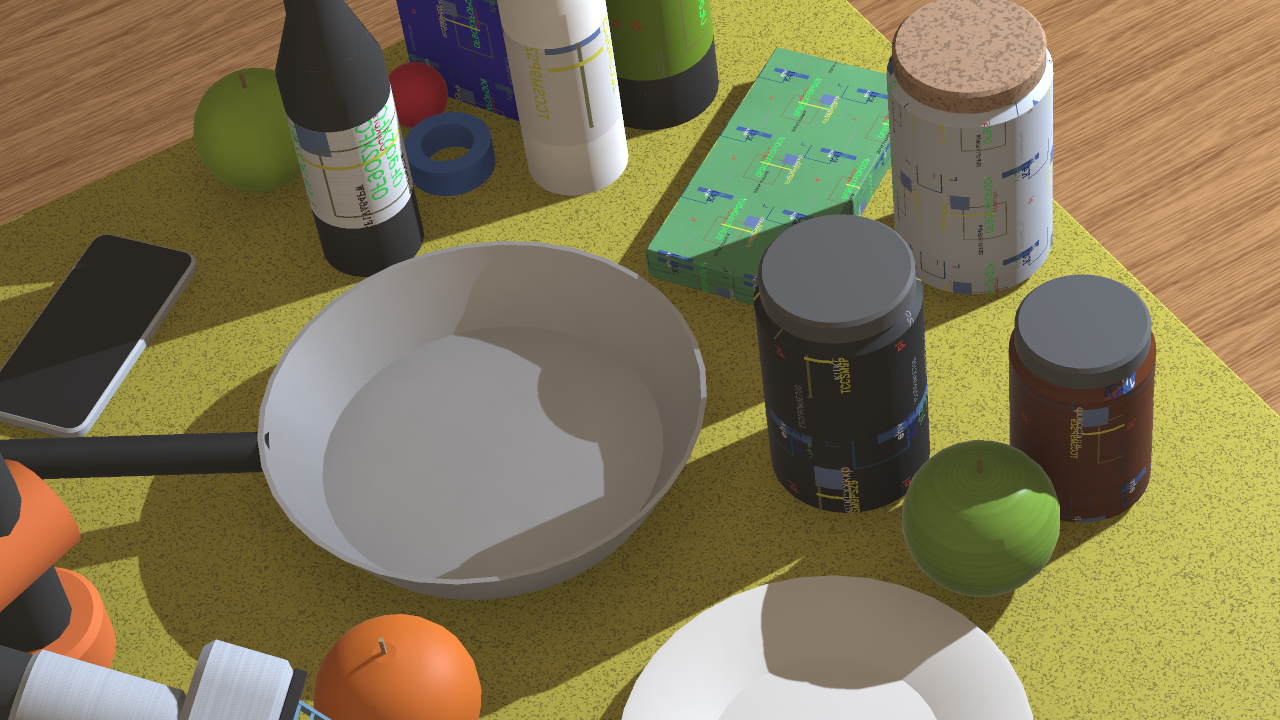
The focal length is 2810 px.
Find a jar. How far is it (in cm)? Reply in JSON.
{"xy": [972, 143], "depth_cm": 146.8}
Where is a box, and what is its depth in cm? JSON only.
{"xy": [776, 171], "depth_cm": 161.1}
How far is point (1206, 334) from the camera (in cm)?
232.1
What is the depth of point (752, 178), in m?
1.609
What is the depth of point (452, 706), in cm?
134.4
